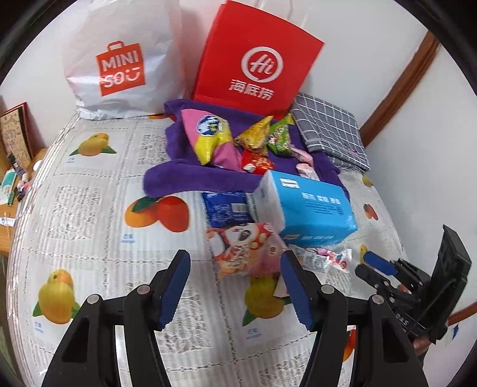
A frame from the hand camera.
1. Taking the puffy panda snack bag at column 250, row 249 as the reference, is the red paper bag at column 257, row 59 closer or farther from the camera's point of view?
farther
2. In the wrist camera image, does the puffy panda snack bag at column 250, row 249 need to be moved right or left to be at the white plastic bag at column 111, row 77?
left
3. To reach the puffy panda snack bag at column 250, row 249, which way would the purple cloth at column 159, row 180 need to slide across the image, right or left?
right
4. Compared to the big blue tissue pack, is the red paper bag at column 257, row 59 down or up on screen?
up
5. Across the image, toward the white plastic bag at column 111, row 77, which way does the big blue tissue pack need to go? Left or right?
left
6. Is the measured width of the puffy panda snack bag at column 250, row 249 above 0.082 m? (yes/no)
no
